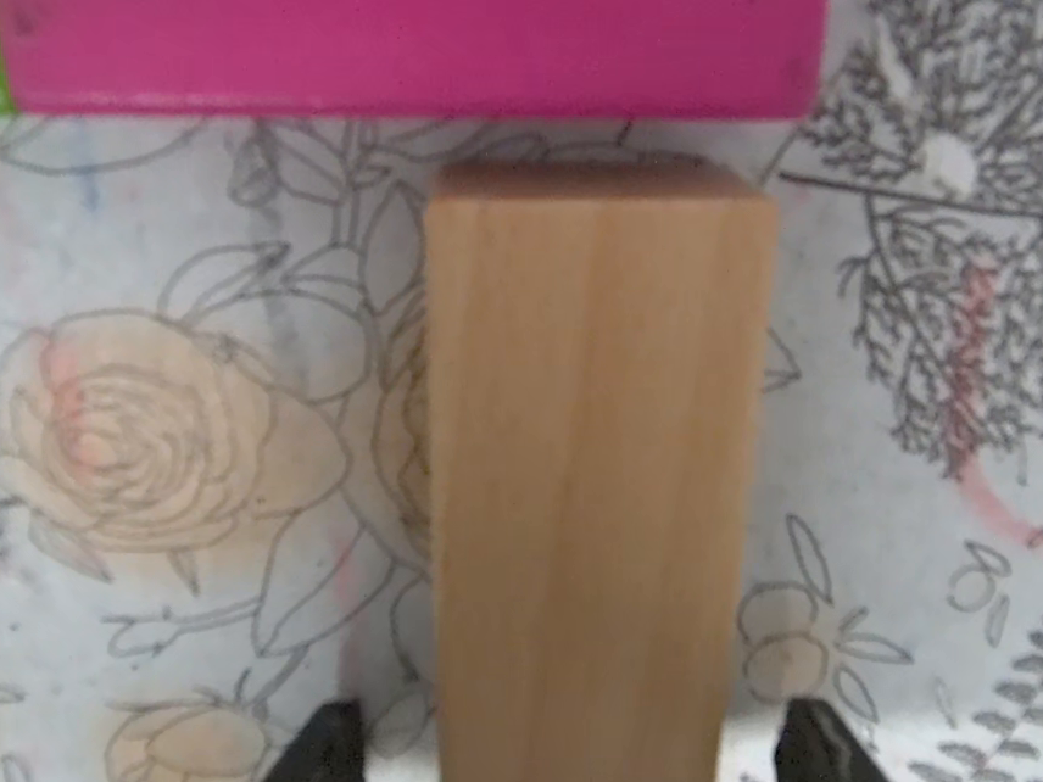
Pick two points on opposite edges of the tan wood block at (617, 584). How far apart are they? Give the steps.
True span ≈ 2.9 cm
Endpoints: (437, 586), (739, 583)
Apparent span = √((739 − 437)² + (586 − 583)²) = 302 px
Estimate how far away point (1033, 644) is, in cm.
10.5
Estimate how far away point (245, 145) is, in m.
0.076
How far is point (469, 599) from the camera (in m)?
0.077
